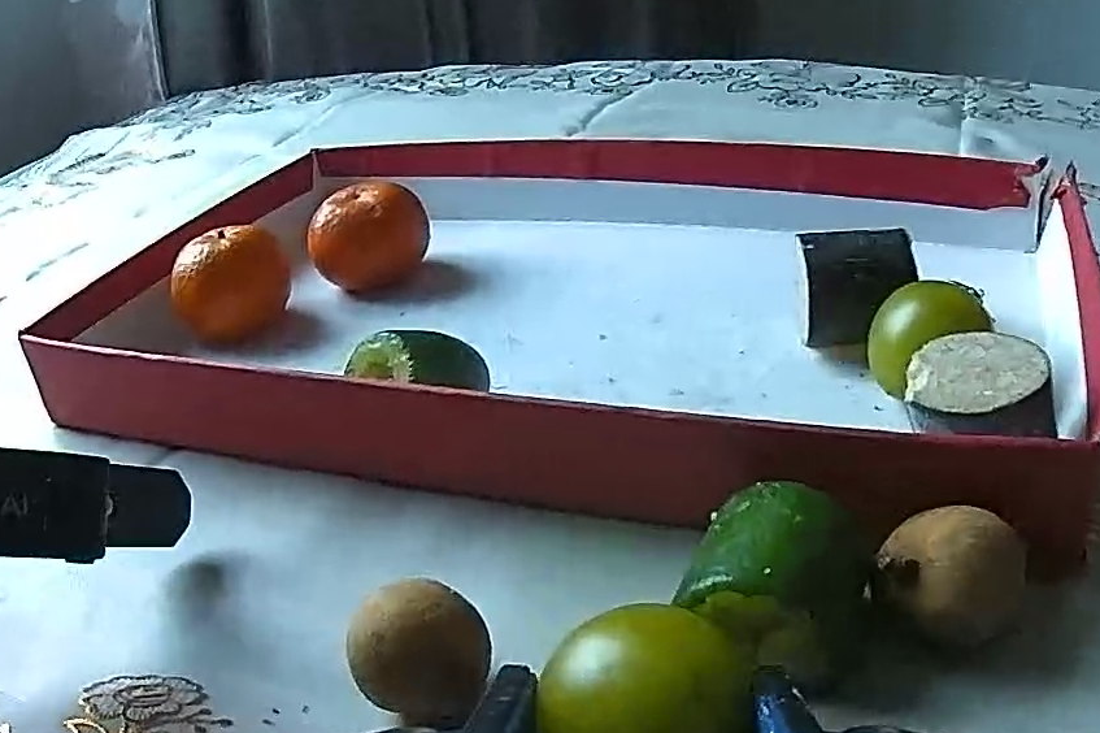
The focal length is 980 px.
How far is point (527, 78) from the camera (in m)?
0.65
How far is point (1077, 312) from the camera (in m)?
0.26
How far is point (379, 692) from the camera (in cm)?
16.9
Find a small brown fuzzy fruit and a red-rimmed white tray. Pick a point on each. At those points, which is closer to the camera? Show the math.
Small brown fuzzy fruit: pixel (414, 638), depth ≈ 16.7 cm
Red-rimmed white tray: pixel (624, 286), depth ≈ 33.2 cm
Comparison: 16.7 < 33.2
Closer to the camera: small brown fuzzy fruit
